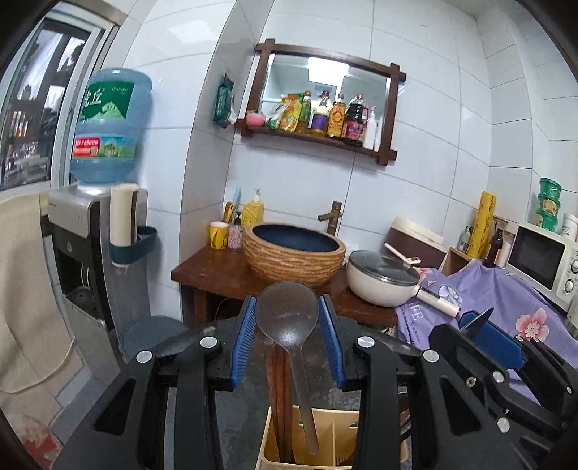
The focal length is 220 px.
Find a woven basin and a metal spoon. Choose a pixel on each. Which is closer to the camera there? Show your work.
Woven basin: at (280, 252), depth ≈ 66.7 cm
Metal spoon: at (293, 315), depth ≈ 11.4 cm
Comparison: 11.4 < 66.7
Answer: metal spoon
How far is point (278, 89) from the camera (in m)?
0.910
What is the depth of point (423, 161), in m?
0.933
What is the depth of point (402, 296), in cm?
65.7
